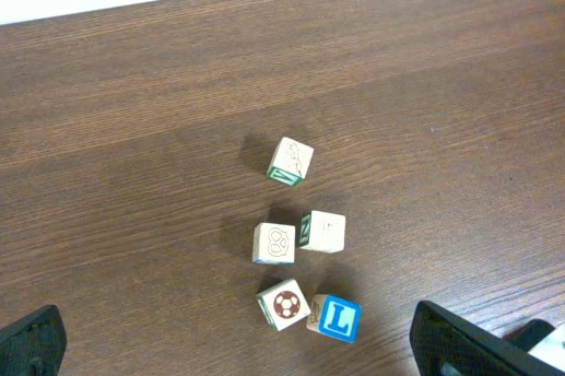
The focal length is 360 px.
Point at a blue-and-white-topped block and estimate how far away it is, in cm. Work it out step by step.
Location: (334, 312)
Endpoints: (328, 336), (340, 298)
Size in the image = sqrt((340 - 328)^2 + (336 - 298)^2) = 40 px
Actual size ≈ 3.1 cm
Distance from the camera = focal length * actual size / size in the image = 360 * 3.1 / 40 = 27.9 cm
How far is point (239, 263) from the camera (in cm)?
31.4
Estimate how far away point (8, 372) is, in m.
0.073
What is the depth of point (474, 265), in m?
0.344
